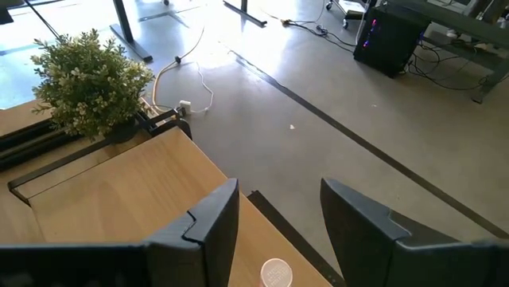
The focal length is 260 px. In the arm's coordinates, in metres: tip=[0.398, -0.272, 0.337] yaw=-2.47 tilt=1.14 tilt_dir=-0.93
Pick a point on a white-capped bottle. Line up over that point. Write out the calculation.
White-capped bottle: at (277, 273)
Spot straight below the gripper: below the picture
Error right in the picture ≈ 0.014 m
Error up in the picture ≈ 0.008 m
Picture right, in the arm's axes = (cos(yaw), sin(yaw)) = (cos(-2.47), sin(-2.47)) = (-0.783, -0.622)
Picture up, in the arm's axes = (-sin(yaw), cos(yaw)) = (0.622, -0.783)
Move = error right · picture right + error up · picture up = 0.014 · (-0.783, -0.622) + 0.008 · (0.622, -0.783) = (-0.006, -0.015) m
Target = tip + move = (0.398, -0.272) + (-0.006, -0.015) = (0.392, -0.287) m
Distance to move = √((-0.006)² + (-0.015)²) = 0.016 m
Already lined up (within 0.02 m)? 0.016 < 0.02, so yes
